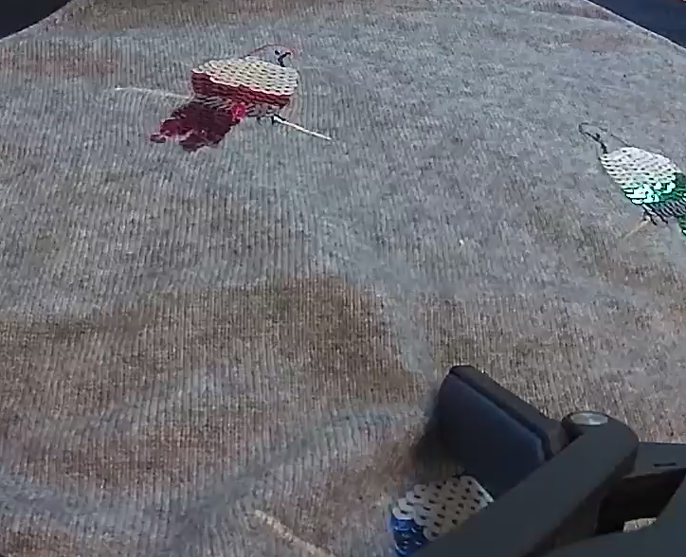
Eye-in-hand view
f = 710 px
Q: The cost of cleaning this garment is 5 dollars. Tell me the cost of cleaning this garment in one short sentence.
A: Cleaning this garment costs 5 dollars.
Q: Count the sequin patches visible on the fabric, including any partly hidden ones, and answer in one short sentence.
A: There are three sequin patches in view.
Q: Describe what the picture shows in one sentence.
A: A dark gripper reaches over a grey ribbed knit fabric decorated with shiny sequin patches in red, green and blue with white.
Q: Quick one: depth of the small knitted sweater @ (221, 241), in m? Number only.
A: 0.162
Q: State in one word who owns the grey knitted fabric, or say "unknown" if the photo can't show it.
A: Unknown
